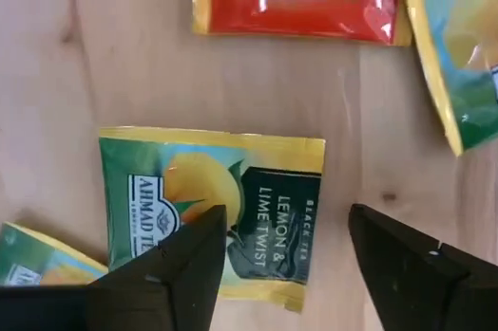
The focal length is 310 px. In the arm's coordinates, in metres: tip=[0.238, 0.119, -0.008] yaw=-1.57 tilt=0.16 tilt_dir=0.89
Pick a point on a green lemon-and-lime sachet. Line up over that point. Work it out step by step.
Green lemon-and-lime sachet: pixel (248, 190)
Going straight down, the gripper lands at: (296, 222)
Gap right in the picture ≈ -0.017 m
Gap up in the picture ≈ 0.013 m
Picture right, in the arm's axes = (cos(yaw), sin(yaw)) = (cos(-1.57), sin(-1.57)) = (0.001, -1.000)
Picture up, in the arm's axes = (-sin(yaw), cos(yaw)) = (1.000, 0.001)
Move = gap right × picture right + gap up × picture up = -0.017 × (0.001, -1.000) + 0.013 × (1.000, 0.001) = (0.013, 0.017) m
New position = tip + move = (0.238, 0.119) + (0.013, 0.017) = (0.251, 0.136) m
Length of the move = √(0.013² + 0.017²) = 0.021 m
Already lined up (within 0.02 m)? 0.021 ≥ 0.02, so no
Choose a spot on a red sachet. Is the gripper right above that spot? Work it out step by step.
Red sachet: pixel (296, 17)
Going straight down, the gripper lands at: (296, 222)
Gap right in the picture ≈ -0.002 m
Gap up in the picture ≈ 0.066 m
Picture right, in the arm's axes = (cos(yaw), sin(yaw)) = (cos(-1.57), sin(-1.57)) = (0.001, -1.000)
Picture up, in the arm's axes = (-sin(yaw), cos(yaw)) = (1.000, 0.001)
Move = gap right × picture right + gap up × picture up = -0.002 × (0.001, -1.000) + 0.066 × (1.000, 0.001) = (0.066, 0.002) m
New position = tip + move = (0.238, 0.119) + (0.066, 0.002) = (0.304, 0.121) m
Length of the move = √(0.066² + 0.002²) = 0.066 m
Lined up (within 0.02 m)? 0.066 ≥ 0.02, so no
